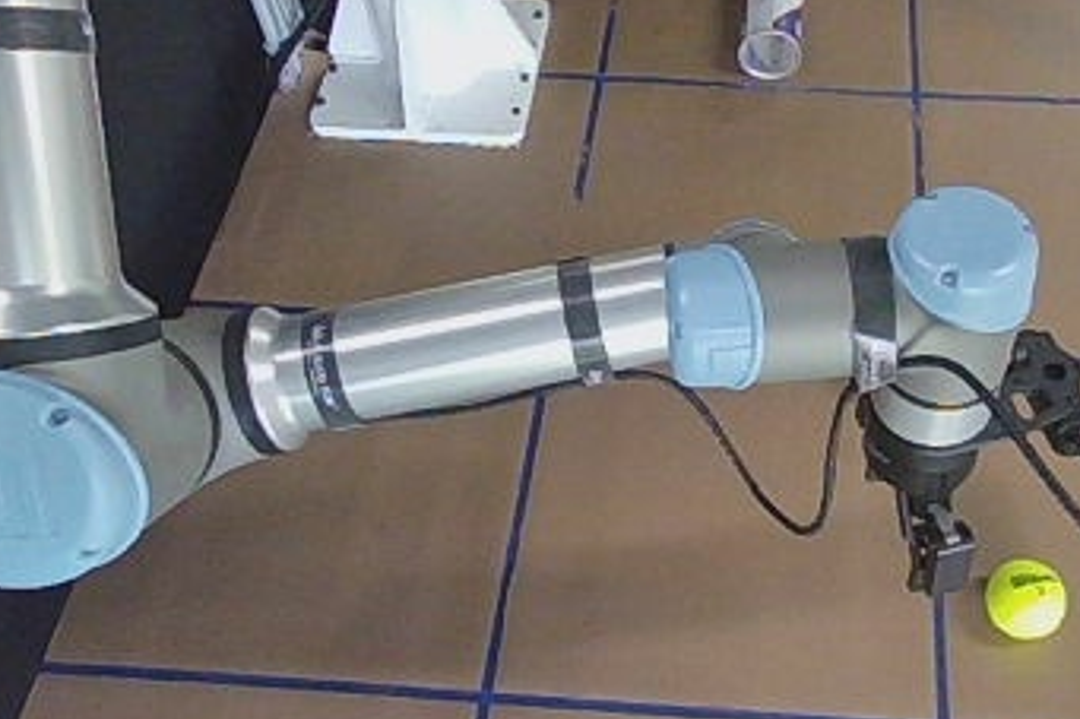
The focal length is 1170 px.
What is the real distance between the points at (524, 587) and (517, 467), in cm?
12.9
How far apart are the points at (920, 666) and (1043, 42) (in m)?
0.878
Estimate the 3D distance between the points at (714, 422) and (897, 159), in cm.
43.3
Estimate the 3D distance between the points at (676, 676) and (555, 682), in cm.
10.6
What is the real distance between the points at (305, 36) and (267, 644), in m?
0.764
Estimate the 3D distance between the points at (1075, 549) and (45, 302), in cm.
87.9
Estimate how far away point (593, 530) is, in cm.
111.4
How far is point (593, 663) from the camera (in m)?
1.039
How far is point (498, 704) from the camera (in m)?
1.018
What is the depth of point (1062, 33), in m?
1.530
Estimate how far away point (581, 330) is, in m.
0.724
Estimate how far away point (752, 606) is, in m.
1.069
